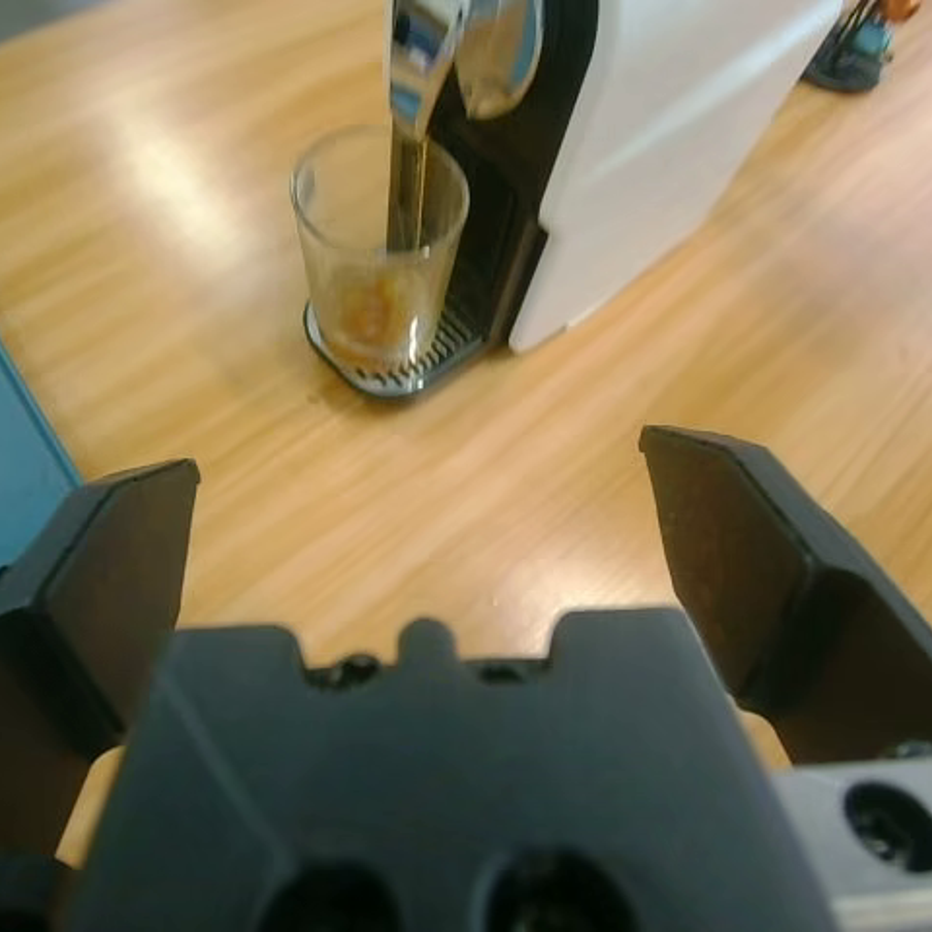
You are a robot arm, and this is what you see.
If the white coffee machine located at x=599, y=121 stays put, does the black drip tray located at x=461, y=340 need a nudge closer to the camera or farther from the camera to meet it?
closer
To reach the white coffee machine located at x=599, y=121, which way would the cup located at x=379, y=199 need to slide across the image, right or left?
right
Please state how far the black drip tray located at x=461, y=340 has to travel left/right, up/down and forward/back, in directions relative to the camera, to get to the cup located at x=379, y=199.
left by 1.7 inches, up by 2.4 inches, back by 1.2 inches
